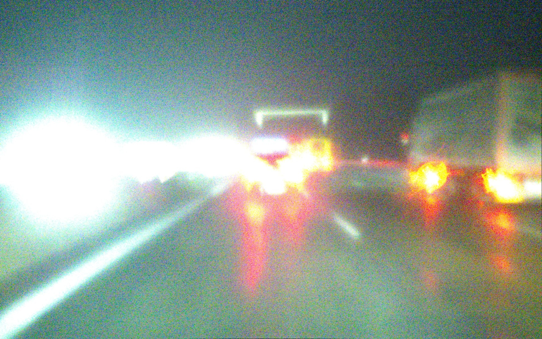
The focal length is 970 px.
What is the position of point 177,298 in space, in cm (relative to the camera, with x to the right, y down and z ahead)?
(-97, 139, 1024)

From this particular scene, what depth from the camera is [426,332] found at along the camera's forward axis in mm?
8572

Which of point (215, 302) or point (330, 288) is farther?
point (330, 288)

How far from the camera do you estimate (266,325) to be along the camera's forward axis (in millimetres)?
8791

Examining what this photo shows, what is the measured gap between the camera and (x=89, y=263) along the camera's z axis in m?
13.4

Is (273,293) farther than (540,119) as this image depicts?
No

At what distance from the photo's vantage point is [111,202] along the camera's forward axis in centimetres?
2018

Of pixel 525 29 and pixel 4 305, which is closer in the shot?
pixel 4 305

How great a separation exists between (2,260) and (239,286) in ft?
9.35

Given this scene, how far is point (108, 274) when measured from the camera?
41.2 feet

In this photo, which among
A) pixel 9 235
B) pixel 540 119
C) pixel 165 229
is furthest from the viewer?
pixel 540 119

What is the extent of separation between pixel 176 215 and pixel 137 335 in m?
15.2

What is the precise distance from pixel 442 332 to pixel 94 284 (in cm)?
451

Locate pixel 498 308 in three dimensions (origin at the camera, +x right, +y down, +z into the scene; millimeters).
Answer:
(2286, 1412, 9626)

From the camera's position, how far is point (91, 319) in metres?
9.01

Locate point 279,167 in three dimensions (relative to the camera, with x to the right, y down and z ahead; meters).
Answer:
(0.34, 0.03, 30.83)

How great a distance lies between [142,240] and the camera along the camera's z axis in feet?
55.2

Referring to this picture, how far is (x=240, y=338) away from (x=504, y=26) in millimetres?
20025

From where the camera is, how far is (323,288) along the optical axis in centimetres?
1107

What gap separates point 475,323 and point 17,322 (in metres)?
4.21

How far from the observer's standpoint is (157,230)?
746 inches

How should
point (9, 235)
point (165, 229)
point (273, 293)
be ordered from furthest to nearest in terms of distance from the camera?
point (165, 229) → point (9, 235) → point (273, 293)

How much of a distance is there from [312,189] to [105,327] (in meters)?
22.5
